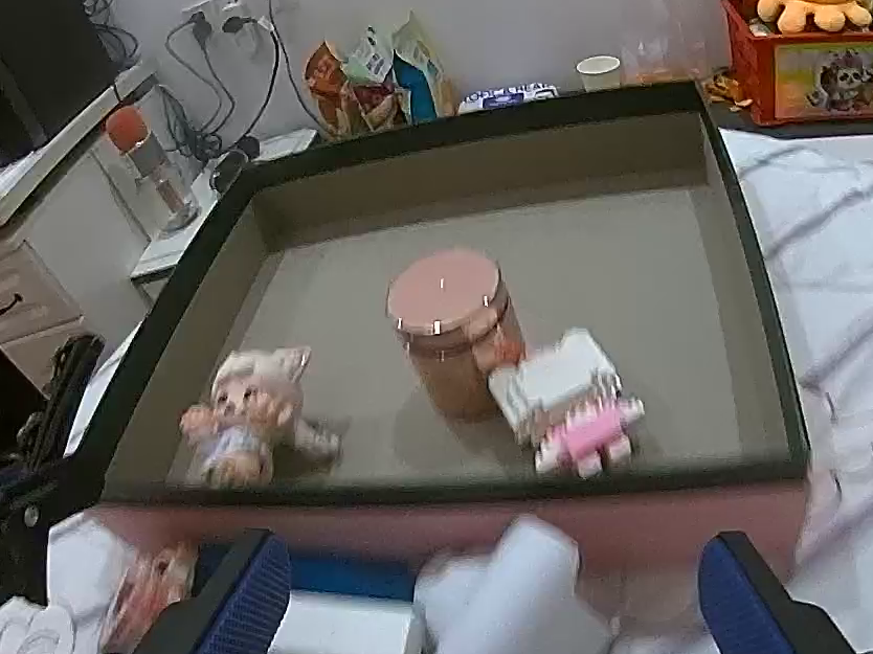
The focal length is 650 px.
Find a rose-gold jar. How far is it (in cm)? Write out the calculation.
Position in the image: (447, 305)
Edges: (409, 358), (513, 309)
Size in pixels = sqrt((513 - 409)^2 + (358 - 309)^2) = 115 px
Physical size ≈ 4.3 cm
Distance from the camera = focal length * physical size / size in pixels = 650 * 4.3 / 115 = 24.3 cm
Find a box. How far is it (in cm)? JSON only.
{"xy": [609, 210], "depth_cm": 33.6}
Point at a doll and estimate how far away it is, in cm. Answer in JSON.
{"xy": [254, 404], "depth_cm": 24.3}
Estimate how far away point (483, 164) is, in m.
0.35
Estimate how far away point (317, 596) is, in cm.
19.5
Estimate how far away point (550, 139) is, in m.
0.34
